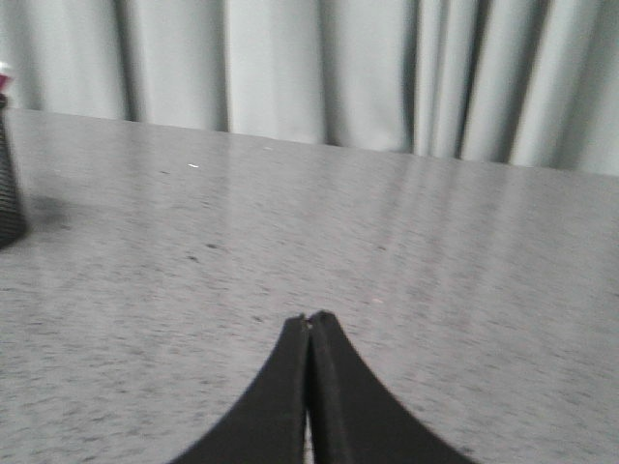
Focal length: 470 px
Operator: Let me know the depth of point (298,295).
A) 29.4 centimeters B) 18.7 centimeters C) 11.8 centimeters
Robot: A) 29.4 centimeters
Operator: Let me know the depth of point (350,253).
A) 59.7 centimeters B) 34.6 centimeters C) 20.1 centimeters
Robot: B) 34.6 centimeters
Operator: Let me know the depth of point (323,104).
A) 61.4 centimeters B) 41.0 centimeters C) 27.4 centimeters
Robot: A) 61.4 centimeters
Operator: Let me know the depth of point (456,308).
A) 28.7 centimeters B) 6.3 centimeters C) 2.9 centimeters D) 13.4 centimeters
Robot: A) 28.7 centimeters
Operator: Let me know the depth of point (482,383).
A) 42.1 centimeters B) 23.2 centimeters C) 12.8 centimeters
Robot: B) 23.2 centimeters
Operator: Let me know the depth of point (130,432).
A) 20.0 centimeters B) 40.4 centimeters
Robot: A) 20.0 centimeters
